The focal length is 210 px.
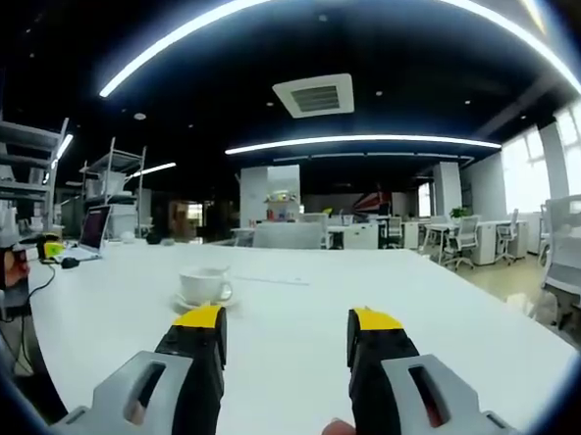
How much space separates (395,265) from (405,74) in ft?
8.21

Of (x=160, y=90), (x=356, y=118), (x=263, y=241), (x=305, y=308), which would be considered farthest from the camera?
(x=356, y=118)

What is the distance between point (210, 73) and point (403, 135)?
3.63m

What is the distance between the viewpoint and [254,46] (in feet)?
5.25

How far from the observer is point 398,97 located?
2.34m

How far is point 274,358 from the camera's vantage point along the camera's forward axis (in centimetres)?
22.6

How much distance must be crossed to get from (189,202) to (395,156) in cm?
576.5

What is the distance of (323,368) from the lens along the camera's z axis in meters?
0.20

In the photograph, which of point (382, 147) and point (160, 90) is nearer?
point (160, 90)

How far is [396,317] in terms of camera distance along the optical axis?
0.31 meters

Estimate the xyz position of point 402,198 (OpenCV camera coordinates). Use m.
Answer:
(3.160, -0.524, 5.214)

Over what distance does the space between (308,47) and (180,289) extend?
7.723ft

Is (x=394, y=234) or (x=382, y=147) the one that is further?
(x=394, y=234)

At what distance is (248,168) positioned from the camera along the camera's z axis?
18.971ft

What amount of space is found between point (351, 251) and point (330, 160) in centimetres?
480.3

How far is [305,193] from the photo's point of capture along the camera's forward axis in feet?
18.06

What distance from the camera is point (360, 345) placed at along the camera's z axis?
0.224 ft

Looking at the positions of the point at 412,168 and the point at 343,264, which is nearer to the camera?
the point at 343,264

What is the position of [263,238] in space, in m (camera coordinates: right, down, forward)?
(-0.180, 0.141, 1.374)

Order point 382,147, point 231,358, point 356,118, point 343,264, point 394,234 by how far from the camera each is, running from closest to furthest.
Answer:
point 231,358 → point 343,264 → point 356,118 → point 382,147 → point 394,234

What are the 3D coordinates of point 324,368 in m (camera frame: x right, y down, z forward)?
(0.042, 0.183, 0.199)

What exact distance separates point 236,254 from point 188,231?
4808 mm

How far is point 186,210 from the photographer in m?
5.21
